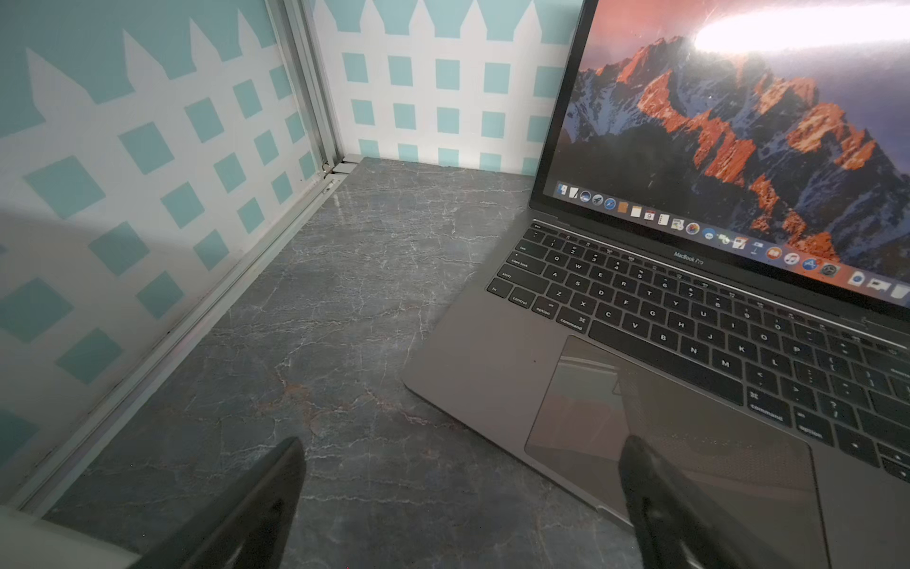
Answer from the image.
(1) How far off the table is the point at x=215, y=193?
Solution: approx. 2.6 cm
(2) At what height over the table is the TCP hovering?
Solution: approx. 8.9 cm
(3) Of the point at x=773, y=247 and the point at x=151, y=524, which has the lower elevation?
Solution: the point at x=151, y=524
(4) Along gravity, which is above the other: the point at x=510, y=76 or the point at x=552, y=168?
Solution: the point at x=510, y=76
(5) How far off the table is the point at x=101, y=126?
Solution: approx. 10.5 cm
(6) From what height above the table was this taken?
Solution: approx. 19.1 cm
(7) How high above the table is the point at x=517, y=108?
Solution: approx. 5.9 cm
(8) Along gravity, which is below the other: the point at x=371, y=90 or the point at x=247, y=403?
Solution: the point at x=247, y=403
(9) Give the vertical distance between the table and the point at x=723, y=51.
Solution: approx. 14.2 cm
